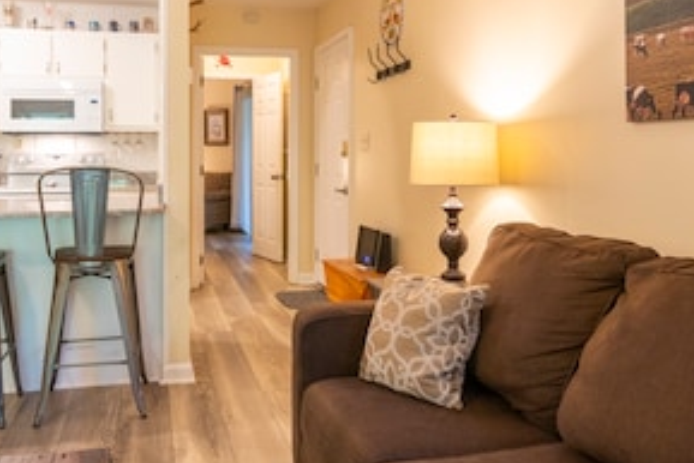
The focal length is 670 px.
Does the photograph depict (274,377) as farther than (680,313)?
Yes

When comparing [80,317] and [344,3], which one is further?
[344,3]

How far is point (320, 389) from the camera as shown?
7.00 ft

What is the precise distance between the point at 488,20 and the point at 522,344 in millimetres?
1638

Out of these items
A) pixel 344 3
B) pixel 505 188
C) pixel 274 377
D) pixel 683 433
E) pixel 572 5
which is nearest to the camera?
pixel 683 433

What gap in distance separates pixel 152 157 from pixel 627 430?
4733mm

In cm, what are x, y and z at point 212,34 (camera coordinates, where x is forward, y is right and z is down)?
(549, -116, -170)

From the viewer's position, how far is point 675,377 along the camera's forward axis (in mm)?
1468

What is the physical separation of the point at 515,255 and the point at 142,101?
154 inches

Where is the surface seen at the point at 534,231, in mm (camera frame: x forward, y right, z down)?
(2311, 627, -14)

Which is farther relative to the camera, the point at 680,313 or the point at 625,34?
the point at 625,34

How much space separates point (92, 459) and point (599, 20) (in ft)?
6.77

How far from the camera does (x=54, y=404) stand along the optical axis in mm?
3140

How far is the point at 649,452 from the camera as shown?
4.80ft

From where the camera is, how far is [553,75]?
2.53 meters

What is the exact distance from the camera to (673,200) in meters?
2.04

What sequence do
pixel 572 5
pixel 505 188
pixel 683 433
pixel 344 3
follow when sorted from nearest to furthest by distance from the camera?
pixel 683 433
pixel 572 5
pixel 505 188
pixel 344 3

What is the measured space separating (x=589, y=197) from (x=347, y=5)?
3.17 m

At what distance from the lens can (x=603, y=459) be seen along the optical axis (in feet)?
5.22

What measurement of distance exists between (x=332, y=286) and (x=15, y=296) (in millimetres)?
1958

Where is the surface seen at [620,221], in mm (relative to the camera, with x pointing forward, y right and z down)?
(2254, 892, -46)

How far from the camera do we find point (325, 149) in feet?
18.2

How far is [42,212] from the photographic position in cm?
297
